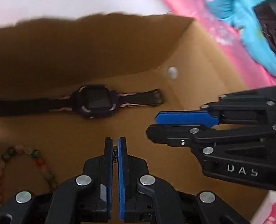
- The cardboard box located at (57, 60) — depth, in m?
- 0.177 m
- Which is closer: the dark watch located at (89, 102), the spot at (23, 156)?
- the spot at (23, 156)
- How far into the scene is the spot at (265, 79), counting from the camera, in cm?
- 45.2 cm
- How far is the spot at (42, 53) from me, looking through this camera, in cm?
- 15.7 cm
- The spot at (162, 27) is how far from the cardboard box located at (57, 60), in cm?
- 12.8 cm
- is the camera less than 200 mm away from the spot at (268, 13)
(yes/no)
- yes
